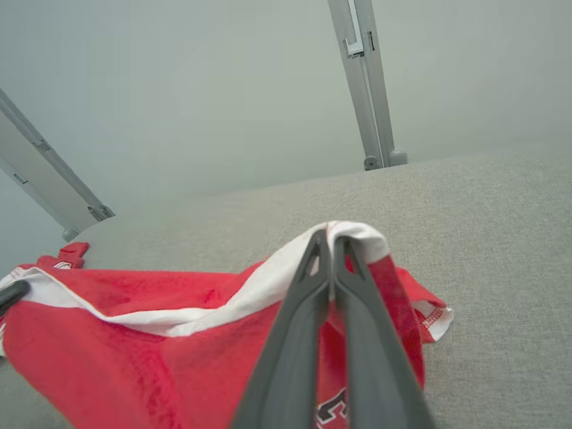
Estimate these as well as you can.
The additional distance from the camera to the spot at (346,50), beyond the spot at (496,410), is 420 millimeters.
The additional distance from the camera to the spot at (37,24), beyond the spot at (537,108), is 212 millimeters.
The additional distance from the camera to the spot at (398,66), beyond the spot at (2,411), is 239 millimeters.
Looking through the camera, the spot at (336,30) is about 570 millimeters away.
